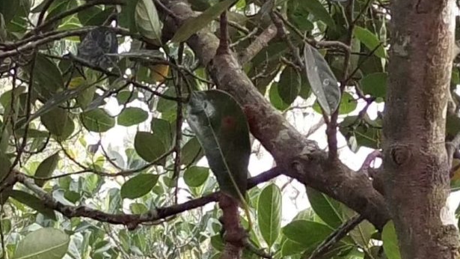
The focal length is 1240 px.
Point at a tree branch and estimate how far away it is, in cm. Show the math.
Location: (129, 216)
Edge pixels: (46, 206), (280, 173)
Span in the image = √((280 − 46)² + (206 − 173)²) = 236 px
Real span ≈ 32.9 cm
Depth = focal length × real span ÷ span in the image = 1240 × 32.9 ÷ 236 = 172.9 cm
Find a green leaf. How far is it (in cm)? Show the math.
Location: (223, 138)
Edge pixels: (207, 90), (241, 197)
Span in the image = √((241 − 207)² + (197 − 90)²) = 112 px
Real span ≈ 13.8 cm
Depth = focal length × real span ÷ span in the image = 1240 × 13.8 ÷ 112 = 152.8 cm
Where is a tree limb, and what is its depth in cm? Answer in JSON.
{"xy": [270, 118], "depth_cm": 164.4}
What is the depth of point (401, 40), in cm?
135.2
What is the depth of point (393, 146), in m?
1.377
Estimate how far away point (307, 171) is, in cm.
159.1
